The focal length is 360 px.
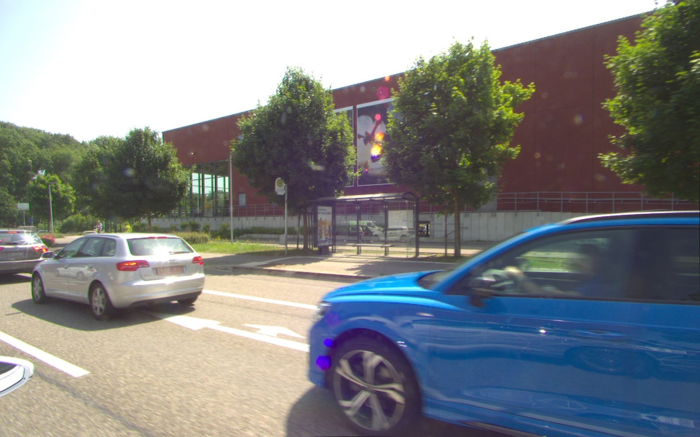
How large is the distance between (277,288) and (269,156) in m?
8.14

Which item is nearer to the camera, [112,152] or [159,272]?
[159,272]

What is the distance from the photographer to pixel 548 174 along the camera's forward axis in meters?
22.0

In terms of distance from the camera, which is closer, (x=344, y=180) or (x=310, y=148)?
(x=310, y=148)

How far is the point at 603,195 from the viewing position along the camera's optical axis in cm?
2049

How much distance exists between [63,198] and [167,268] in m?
52.9

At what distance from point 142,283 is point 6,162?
293 ft

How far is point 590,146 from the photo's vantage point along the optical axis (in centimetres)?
2082

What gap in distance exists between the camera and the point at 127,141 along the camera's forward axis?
24.5 meters

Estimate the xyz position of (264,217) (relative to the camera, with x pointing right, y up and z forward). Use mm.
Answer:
(-7885, 668, 32692)

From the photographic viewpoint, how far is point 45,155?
2988 inches

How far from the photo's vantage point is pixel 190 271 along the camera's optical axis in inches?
259

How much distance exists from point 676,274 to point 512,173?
23225 mm

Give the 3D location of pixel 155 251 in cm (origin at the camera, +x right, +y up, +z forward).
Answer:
(-363, -46, 666)

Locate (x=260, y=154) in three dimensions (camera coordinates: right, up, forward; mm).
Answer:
(-3818, 2890, 15279)

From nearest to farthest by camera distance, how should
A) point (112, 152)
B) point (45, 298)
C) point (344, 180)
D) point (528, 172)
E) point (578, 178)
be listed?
point (45, 298) → point (344, 180) → point (578, 178) → point (528, 172) → point (112, 152)

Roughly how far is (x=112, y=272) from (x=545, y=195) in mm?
22849

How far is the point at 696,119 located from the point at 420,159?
23.5 ft

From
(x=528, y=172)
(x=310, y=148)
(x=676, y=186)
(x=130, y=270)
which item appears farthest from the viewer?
(x=528, y=172)

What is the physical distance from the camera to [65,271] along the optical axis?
661 cm

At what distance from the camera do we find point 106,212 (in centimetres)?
2900

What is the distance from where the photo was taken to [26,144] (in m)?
75.1

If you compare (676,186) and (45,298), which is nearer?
(45,298)
